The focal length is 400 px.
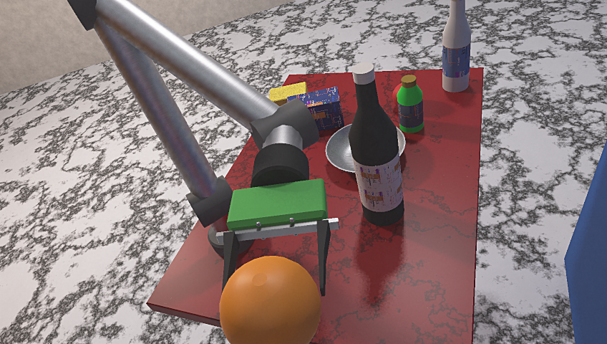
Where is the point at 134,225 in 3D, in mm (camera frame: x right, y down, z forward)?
(-883, 278, 2073)

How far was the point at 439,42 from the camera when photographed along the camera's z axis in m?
2.702

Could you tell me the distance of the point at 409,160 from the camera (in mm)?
827

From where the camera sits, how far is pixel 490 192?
1.698 m

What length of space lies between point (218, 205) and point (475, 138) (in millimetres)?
541

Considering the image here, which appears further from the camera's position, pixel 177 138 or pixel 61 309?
pixel 61 309

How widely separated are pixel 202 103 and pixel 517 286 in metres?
2.261

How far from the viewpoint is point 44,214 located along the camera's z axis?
2.322m

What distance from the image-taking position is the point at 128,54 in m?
0.578

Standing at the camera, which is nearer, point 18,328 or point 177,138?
point 177,138

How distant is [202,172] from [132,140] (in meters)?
2.278

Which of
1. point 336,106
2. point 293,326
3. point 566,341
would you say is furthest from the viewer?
point 566,341

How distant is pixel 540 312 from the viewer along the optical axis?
51.24 inches

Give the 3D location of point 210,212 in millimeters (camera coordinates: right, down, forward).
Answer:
(-158, 69, 677)

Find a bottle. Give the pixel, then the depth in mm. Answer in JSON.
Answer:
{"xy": [410, 105], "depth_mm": 840}

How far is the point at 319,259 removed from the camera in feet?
1.163

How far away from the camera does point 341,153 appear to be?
878mm

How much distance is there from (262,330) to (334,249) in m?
0.431
